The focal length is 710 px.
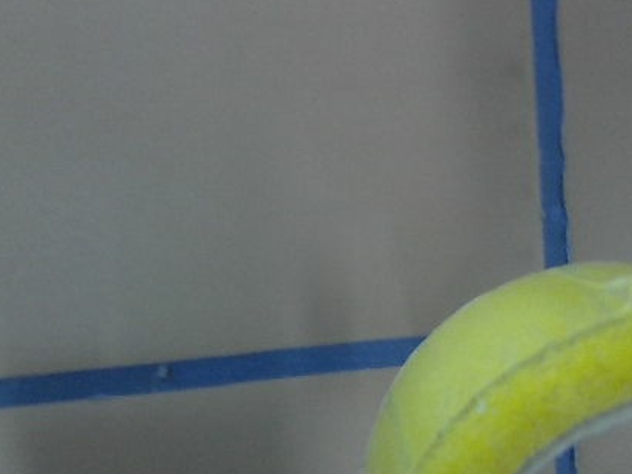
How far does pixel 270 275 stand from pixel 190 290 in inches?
1.15

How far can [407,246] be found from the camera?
265mm

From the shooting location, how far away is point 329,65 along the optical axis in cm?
25.9

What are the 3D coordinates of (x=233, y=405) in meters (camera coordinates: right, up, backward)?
(-0.030, -0.063, -0.262)

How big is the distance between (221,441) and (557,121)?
6.86 inches

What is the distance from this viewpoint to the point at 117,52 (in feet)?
0.831

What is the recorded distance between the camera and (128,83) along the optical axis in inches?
10.00

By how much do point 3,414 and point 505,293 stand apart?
193 mm

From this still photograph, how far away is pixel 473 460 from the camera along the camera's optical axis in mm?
111

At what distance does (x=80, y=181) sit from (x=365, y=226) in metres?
0.102

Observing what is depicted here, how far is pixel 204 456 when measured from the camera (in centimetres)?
26.2

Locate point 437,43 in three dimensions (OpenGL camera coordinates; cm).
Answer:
(4.5, 7.1, -26.2)

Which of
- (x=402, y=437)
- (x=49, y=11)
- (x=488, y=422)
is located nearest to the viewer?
(x=488, y=422)

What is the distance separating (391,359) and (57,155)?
141mm

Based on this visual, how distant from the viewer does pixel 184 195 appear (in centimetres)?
25.7

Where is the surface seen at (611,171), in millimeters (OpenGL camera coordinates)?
(114, 26, -270)

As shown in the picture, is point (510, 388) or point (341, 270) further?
point (341, 270)

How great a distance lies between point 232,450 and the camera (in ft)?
0.864

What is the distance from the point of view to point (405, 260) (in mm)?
265

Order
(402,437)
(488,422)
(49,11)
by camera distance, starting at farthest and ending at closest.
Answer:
(49,11) → (402,437) → (488,422)

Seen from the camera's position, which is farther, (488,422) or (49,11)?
(49,11)

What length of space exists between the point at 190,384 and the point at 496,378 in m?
0.169

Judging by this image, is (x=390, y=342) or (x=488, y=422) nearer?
(x=488, y=422)
